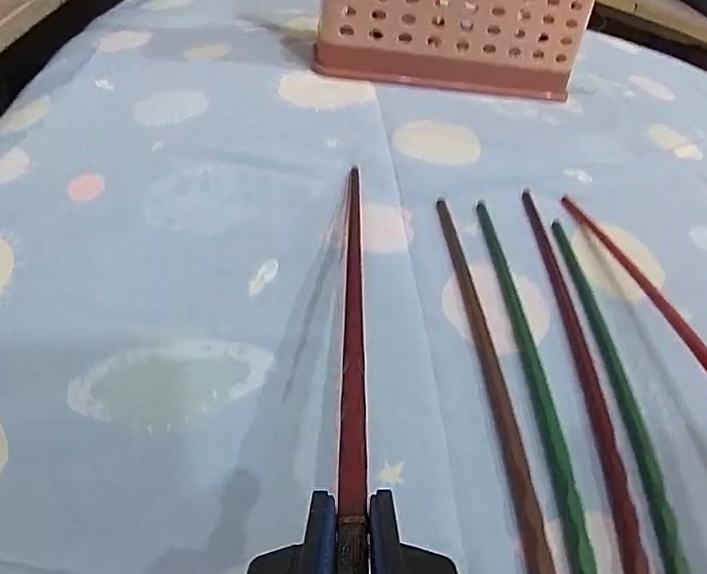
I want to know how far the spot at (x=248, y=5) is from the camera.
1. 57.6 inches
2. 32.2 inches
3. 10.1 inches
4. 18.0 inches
4. 18.0 inches
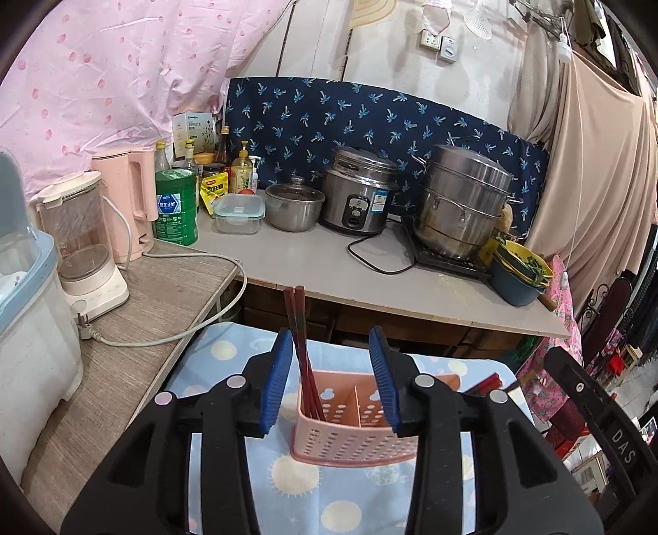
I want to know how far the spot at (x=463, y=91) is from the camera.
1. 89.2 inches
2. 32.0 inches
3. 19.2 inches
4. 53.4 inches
2. 32.0 inches
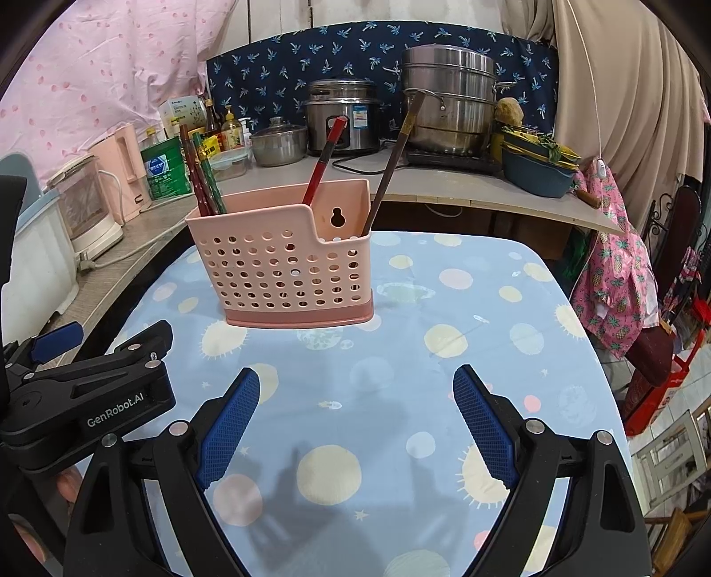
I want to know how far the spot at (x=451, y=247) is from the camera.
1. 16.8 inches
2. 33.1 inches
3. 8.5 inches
1. 16.8 inches
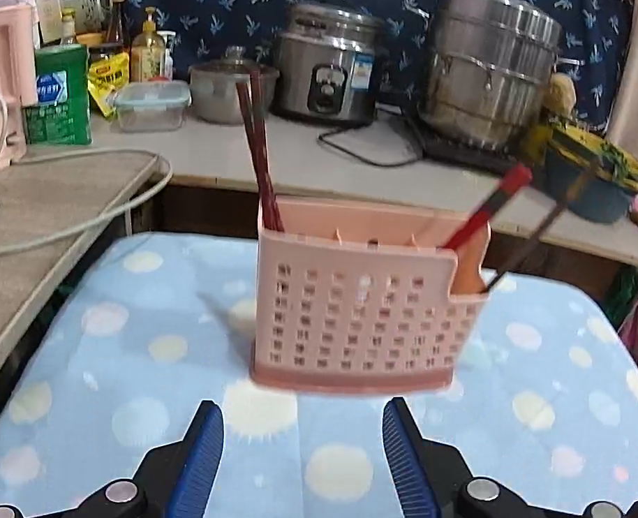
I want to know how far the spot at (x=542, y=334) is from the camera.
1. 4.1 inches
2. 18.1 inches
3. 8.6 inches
2. 18.1 inches
